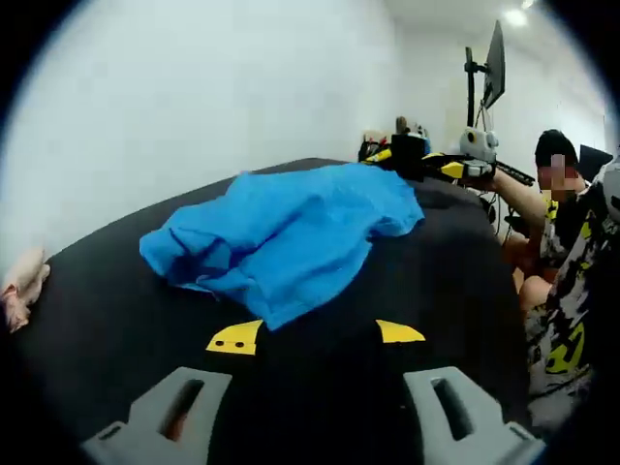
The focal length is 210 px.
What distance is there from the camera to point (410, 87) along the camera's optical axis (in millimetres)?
1721

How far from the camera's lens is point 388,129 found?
5.461ft

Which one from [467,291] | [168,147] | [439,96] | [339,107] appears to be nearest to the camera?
[467,291]

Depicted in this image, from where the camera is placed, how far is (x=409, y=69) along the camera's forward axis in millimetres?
1600

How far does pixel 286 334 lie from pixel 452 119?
2561 mm

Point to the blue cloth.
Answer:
[291,228]

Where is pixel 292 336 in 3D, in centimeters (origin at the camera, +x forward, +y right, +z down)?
(13.3, -1.6, 7.4)

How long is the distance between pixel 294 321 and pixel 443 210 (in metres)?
0.365

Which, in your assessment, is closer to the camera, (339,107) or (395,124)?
(339,107)

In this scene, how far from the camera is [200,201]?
1.264 ft

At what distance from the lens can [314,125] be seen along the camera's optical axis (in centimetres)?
81.6

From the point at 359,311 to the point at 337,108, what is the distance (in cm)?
104.1

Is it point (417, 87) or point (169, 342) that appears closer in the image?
point (169, 342)

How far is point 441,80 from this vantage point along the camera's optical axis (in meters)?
1.487

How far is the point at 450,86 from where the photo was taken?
146.0 cm

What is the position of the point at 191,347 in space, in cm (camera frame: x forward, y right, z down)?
(11.3, -9.0, 8.3)

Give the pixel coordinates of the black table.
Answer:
(116, 320)

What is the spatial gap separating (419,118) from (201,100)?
230.4 centimetres

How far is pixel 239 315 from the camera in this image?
0.476 ft
